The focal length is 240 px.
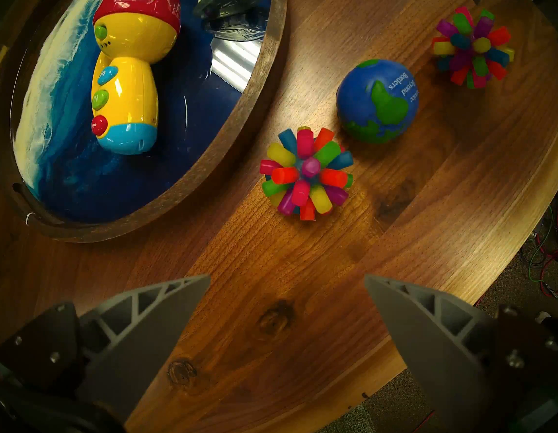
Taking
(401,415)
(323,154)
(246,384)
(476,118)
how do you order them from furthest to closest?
(401,415)
(246,384)
(476,118)
(323,154)

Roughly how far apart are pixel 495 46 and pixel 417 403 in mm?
1487

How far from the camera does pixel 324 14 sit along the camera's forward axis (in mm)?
205

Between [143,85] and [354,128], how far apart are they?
17.5cm

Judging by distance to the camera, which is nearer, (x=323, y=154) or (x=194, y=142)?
(x=323, y=154)

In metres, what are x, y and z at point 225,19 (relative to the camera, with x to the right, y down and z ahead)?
(-0.053, -0.193, 0.206)

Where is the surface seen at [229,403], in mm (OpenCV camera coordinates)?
(-62, 228, 263)

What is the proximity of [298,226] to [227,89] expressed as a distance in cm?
14.7

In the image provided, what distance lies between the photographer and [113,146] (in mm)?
182

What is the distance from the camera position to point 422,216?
0.216 meters

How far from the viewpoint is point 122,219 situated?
0.663 ft

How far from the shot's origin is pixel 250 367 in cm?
25.4

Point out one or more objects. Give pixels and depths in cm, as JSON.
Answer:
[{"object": "globe ball", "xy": [378, 102], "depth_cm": 15.3}, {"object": "tray", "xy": [245, 112], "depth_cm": 18.1}]

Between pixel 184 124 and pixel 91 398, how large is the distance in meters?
0.224

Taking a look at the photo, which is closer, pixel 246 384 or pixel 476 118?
pixel 476 118

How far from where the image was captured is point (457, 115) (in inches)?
7.94

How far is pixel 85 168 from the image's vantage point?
23.6 centimetres

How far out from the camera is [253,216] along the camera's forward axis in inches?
9.25
